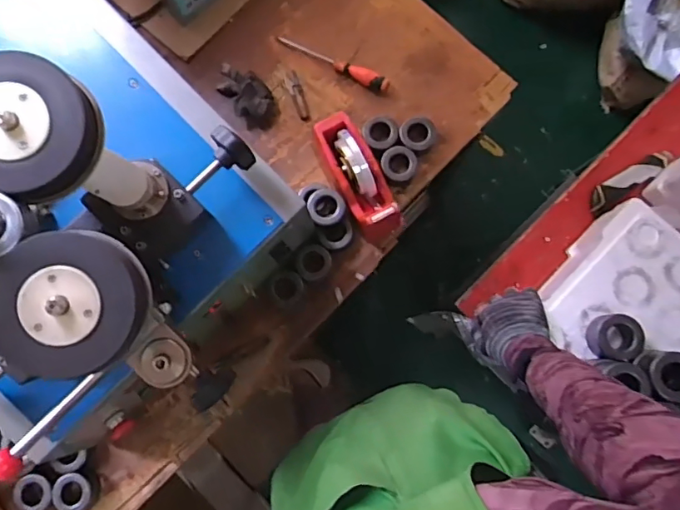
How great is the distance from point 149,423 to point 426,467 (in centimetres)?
48.0

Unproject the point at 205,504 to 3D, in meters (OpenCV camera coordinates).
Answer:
(-0.283, 0.525, 1.096)

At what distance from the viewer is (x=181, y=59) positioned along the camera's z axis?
0.95 meters

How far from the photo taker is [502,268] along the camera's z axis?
85.4 centimetres

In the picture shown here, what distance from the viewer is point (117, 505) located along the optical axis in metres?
0.84

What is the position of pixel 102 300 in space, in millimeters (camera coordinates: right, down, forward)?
(-217, 42, 476)

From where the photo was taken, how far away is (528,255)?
2.819ft

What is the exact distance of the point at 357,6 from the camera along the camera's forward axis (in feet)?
3.24

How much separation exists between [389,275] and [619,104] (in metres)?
0.83

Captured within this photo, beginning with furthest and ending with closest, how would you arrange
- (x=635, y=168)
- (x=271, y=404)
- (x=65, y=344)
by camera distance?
(x=271, y=404) → (x=635, y=168) → (x=65, y=344)

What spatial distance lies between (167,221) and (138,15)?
53.5 centimetres

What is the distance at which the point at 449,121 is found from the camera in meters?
0.93

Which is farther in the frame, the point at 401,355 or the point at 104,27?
the point at 401,355

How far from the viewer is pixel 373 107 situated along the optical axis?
94.0 cm

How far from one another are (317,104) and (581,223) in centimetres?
49.0

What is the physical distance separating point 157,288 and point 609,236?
2.055ft

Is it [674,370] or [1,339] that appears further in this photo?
[674,370]

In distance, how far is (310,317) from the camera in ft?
2.96

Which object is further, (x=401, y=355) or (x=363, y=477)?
(x=401, y=355)

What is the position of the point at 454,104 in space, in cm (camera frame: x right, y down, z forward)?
(20.4, -26.8, 94.0)

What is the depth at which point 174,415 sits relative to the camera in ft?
2.82

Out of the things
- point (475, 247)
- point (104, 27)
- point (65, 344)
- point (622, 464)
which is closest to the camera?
point (622, 464)

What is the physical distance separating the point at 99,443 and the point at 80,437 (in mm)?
33
